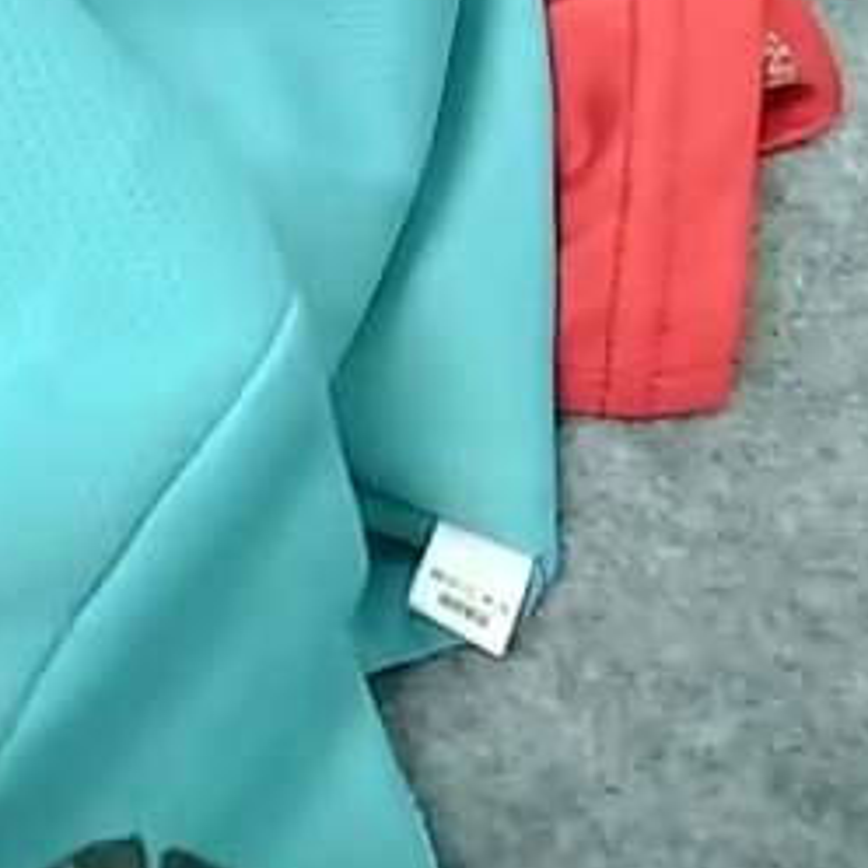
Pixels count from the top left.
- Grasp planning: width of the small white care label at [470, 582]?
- The small white care label at [470, 582]: about 1.3 centimetres.
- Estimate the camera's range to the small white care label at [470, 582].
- Its depth is about 19.3 centimetres.
